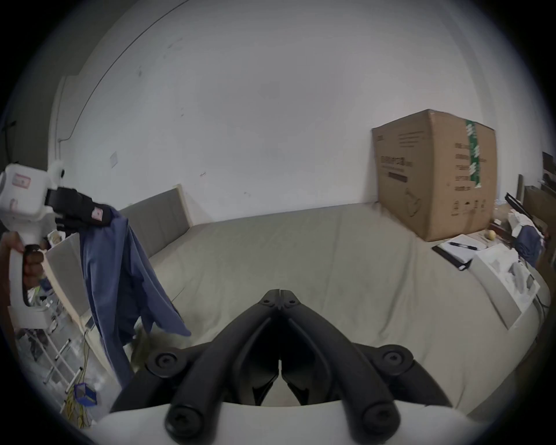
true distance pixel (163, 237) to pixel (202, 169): 587 mm.
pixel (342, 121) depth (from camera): 882 mm.
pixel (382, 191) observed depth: 904 mm.
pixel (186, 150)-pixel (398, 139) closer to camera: Pixel (398, 139).
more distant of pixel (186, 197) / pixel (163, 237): Pixel (186, 197).
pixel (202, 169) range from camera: 1164 mm.
